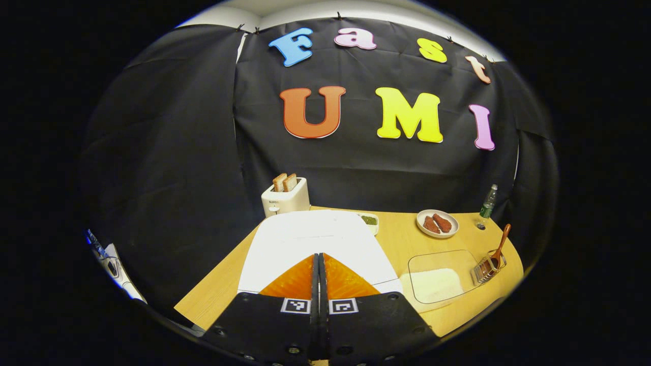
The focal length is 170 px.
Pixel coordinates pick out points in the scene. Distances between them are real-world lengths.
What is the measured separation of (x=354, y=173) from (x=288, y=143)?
355 mm

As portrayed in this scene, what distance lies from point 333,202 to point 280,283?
73.5 cm

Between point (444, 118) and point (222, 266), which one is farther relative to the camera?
point (444, 118)

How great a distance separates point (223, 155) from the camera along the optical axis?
2.178 feet

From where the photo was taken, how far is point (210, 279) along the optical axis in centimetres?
28.9

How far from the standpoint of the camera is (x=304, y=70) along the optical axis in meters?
0.597

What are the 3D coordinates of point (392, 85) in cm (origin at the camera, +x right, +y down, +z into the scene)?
(32.4, -54.1, 58.1)

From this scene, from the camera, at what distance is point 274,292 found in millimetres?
75

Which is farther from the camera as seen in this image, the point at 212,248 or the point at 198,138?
the point at 212,248

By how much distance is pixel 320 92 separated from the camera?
2.107ft

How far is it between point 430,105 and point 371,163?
1.547 feet

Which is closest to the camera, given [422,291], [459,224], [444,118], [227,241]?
[422,291]

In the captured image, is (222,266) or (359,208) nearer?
(222,266)

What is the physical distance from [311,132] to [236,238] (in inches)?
30.11

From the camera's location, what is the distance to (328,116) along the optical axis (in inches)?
26.95

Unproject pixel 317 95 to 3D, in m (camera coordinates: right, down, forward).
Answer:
(-0.034, -0.478, 0.651)

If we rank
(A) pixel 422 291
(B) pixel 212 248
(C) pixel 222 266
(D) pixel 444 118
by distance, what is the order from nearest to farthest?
1. (A) pixel 422 291
2. (C) pixel 222 266
3. (D) pixel 444 118
4. (B) pixel 212 248

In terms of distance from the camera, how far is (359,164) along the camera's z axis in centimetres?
73.6

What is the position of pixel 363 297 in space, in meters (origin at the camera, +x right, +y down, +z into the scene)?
(0.021, 0.068, 0.065)

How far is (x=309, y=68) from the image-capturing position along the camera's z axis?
592 mm

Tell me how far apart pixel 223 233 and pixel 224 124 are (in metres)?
0.627

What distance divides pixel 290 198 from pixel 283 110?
501 millimetres

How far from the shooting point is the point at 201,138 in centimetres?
53.5
